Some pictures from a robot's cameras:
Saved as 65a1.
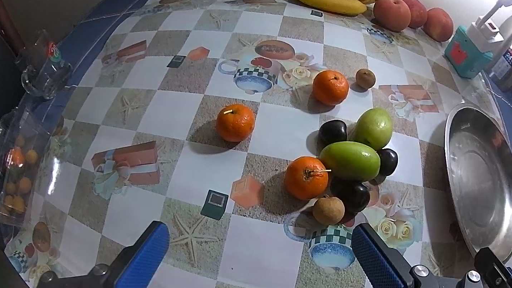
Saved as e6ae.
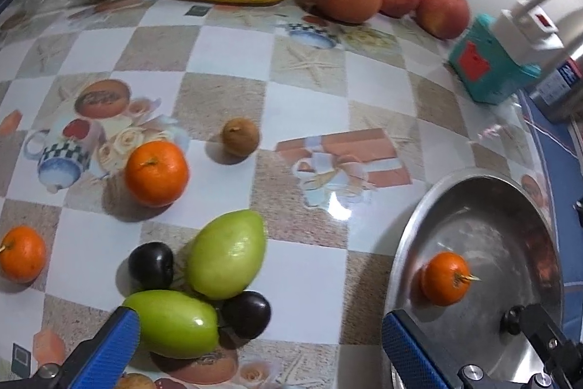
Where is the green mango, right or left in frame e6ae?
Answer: left
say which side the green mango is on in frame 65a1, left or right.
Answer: right
